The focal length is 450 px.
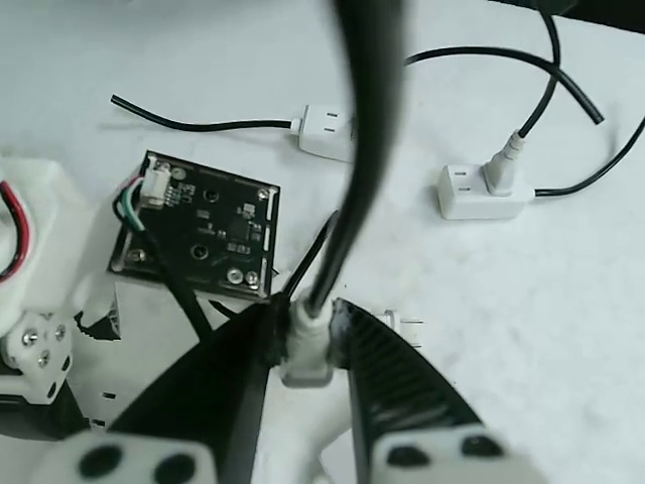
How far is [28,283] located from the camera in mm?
133

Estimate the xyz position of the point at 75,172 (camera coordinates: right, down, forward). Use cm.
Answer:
(-16.7, -4.5, 29.6)

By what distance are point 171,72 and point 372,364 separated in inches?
12.40

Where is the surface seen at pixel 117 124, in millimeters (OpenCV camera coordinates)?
(-149, -82, 317)

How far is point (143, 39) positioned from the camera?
0.363m

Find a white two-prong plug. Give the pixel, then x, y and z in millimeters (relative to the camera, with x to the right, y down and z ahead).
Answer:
[302, 355], at (-8, 31, 126)

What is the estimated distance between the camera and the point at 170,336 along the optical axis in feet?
0.788

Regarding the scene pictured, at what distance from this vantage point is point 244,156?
0.301 metres

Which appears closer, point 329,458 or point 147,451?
point 147,451

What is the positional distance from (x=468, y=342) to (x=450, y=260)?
4.8 cm

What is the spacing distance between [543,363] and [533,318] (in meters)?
0.024

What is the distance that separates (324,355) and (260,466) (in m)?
0.113

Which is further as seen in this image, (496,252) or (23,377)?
(496,252)

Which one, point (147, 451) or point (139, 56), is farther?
point (139, 56)

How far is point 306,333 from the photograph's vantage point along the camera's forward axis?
12.2 centimetres

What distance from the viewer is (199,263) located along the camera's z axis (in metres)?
0.159

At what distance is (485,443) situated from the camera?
0.077 metres

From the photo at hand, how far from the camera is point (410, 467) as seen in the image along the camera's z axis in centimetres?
7.2
